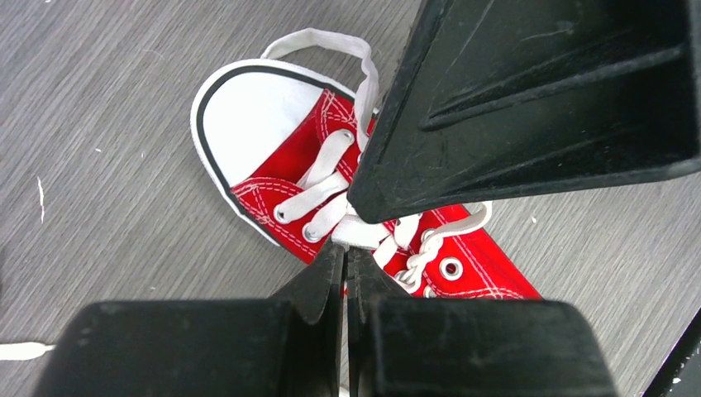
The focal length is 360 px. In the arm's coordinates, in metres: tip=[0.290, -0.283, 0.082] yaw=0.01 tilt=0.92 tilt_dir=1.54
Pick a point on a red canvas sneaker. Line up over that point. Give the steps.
Red canvas sneaker: pixel (293, 153)
Spot straight below the gripper: (338, 235)
Gap right in the image ≈ -0.022 m
Gap up in the image ≈ 0.041 m
Image right, in the arm's axes = (cos(yaw), sin(yaw)) = (cos(0.01), sin(0.01)) = (1.000, 0.010)
Image up, in the arm's axes = (-sin(yaw), cos(yaw)) = (-0.010, 1.000)
Move = gap right × image right + gap up × image up = -0.022 × (1.000, 0.010) + 0.041 × (-0.010, 1.000) = (-0.022, 0.041) m
New position = tip + move = (0.290, -0.283) + (-0.022, 0.041) = (0.268, -0.242) m
Distance to move = √((-0.022)² + 0.041²) = 0.047 m
Already lined up (within 0.02 m)? 0.047 ≥ 0.02, so no
